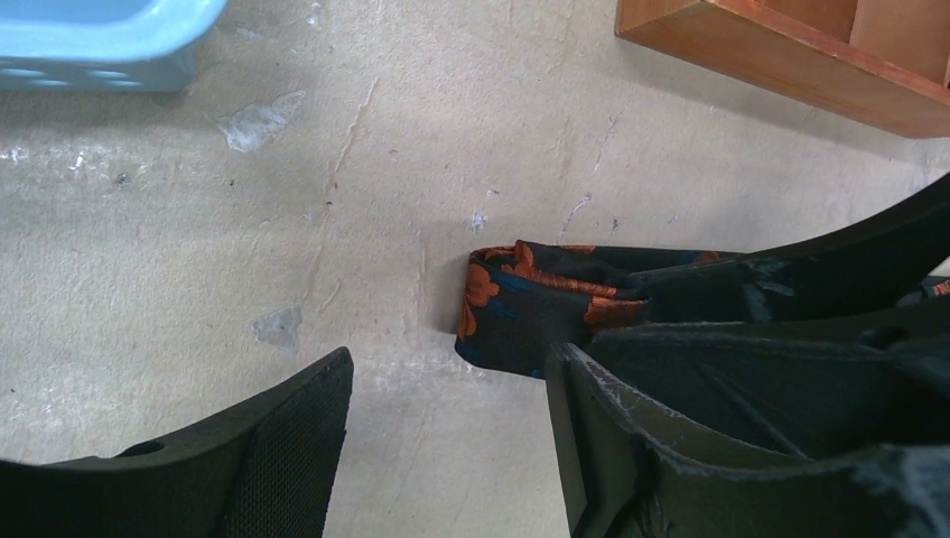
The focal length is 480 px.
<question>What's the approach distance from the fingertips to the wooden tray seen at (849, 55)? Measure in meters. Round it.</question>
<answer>about 0.12 m</answer>
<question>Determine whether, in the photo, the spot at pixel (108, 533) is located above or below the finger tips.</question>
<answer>below</answer>
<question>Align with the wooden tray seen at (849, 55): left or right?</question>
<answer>right</answer>
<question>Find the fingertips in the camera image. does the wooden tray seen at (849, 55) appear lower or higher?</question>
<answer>higher</answer>
